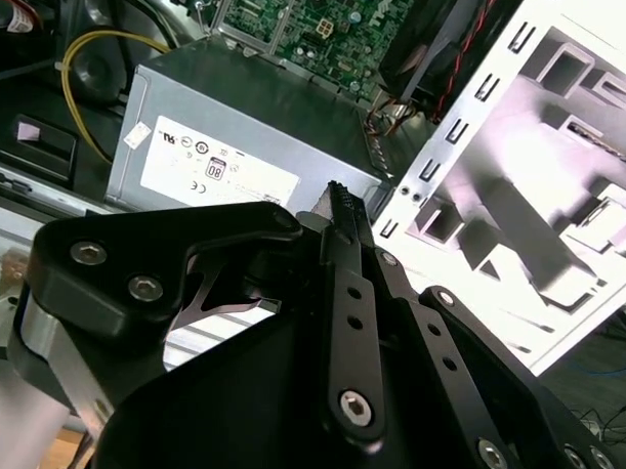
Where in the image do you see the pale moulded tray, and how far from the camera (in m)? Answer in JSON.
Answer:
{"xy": [526, 176], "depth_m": 0.375}

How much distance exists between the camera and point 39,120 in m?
0.212

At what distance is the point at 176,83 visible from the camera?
0.193m

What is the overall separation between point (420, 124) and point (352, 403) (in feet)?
0.744

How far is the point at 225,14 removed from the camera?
0.965 ft

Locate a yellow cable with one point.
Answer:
(112, 35)

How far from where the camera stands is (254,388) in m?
0.070

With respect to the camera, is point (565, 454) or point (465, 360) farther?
point (465, 360)

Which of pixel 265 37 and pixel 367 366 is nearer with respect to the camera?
pixel 367 366

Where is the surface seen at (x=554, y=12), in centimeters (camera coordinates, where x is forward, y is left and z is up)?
(16.0, -9.6, 8.8)

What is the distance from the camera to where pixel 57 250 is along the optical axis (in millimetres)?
74

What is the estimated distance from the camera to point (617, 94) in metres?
0.319

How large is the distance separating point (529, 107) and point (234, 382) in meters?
0.361

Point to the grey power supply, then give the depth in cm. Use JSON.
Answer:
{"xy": [268, 107], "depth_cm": 22.8}

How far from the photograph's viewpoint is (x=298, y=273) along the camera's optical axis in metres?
0.117

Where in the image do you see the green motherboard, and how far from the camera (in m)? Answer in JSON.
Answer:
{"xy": [310, 19], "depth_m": 0.300}

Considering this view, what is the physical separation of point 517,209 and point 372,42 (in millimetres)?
181

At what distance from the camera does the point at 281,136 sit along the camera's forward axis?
206 mm

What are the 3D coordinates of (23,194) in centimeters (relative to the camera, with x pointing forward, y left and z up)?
(21.5, 15.6, 2.2)

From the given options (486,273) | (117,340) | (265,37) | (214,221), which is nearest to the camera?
(117,340)

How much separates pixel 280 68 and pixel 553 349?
0.463 meters
